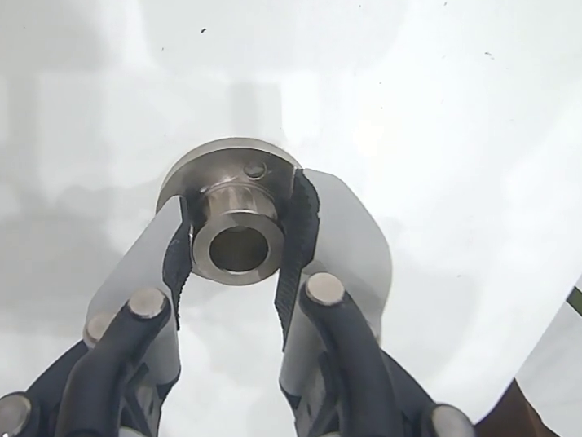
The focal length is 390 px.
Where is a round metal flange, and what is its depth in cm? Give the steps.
Position in the image: (233, 186)
Edges: (210, 278), (236, 138)
Size in pixels = sqrt((236 - 210)^2 + (278 - 138)^2) = 142 px
Real size ≈ 4.4 cm
Depth = focal length * real size / size in pixels = 390 * 4.4 / 142 = 12.1 cm
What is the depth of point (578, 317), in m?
1.071
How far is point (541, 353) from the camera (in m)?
1.141
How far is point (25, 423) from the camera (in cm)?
6.8
